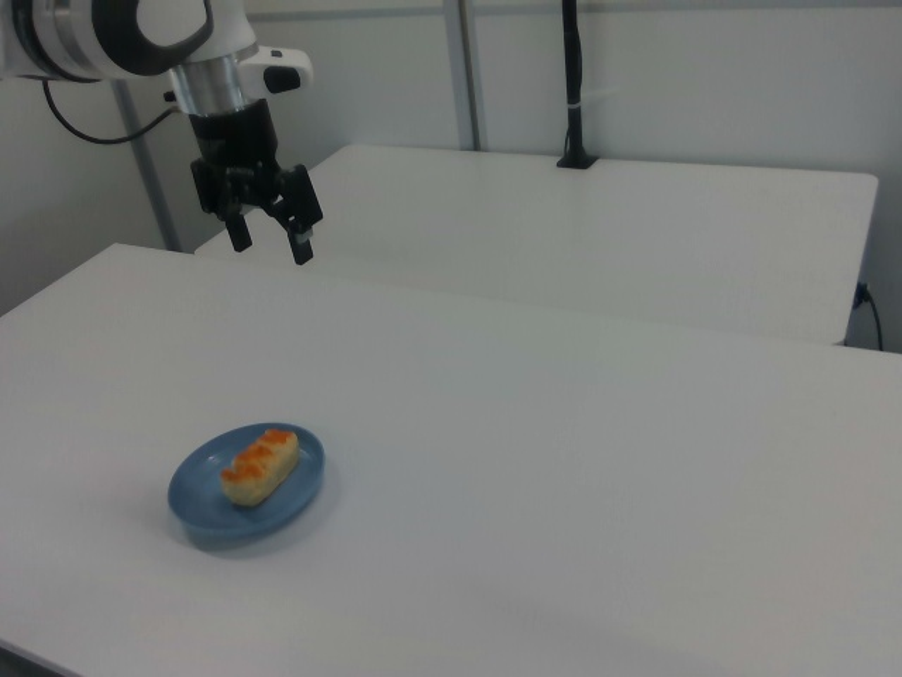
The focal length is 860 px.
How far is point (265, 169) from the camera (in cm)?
83.5
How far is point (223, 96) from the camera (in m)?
0.781
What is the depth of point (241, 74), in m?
0.777
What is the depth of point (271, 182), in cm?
83.9
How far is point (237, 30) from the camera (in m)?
0.771
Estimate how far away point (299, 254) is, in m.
0.878
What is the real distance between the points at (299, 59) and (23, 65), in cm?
23.5
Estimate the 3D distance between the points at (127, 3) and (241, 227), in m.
0.302
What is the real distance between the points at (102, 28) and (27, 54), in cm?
10.1
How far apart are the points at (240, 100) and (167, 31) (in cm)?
10.9
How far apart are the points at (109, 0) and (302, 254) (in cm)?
30.1
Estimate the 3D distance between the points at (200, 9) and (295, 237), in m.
0.237
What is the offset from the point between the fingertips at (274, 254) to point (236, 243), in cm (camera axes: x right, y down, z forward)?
-4.3, -1.3, 1.0
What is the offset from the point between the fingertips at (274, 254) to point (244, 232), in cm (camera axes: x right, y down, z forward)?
-3.6, -2.6, 1.7
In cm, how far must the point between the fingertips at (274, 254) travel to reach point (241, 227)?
5.0
